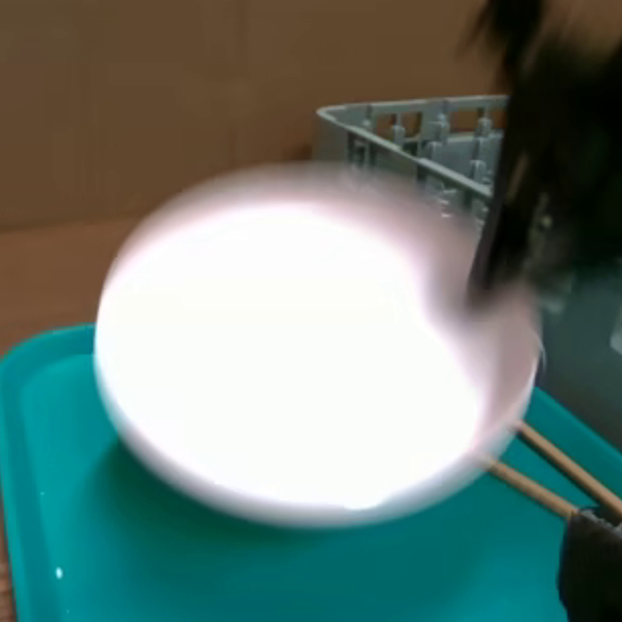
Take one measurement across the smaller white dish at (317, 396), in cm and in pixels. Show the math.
True span ≈ 17.8 cm
Edges: (106, 281), (519, 419)
Span in pixels = √((519 − 106)² + (419 − 281)²) = 435 px
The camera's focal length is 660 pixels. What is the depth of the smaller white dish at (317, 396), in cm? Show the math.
Depth = focal length × true span ÷ span in pixels = 660 × 17.8 ÷ 435 = 27.0 cm
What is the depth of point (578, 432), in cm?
36.3
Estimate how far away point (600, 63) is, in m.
0.224
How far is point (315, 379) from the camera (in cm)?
26.6
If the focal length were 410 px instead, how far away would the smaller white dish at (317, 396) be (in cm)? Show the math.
Depth = focal length × true span ÷ span in pixels = 410 × 17.8 ÷ 435 = 16.8 cm
